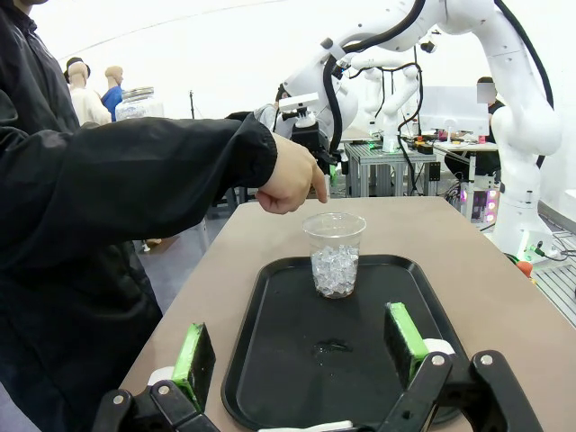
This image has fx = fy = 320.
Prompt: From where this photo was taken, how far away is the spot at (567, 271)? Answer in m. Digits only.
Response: 0.634

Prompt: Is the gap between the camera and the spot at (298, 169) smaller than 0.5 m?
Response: Yes

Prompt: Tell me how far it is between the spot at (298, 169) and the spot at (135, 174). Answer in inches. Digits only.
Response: 7.1

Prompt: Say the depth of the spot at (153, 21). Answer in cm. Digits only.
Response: 335.5

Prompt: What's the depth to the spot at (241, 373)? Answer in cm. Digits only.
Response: 34.0

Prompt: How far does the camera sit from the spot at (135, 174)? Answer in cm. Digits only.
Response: 25.9

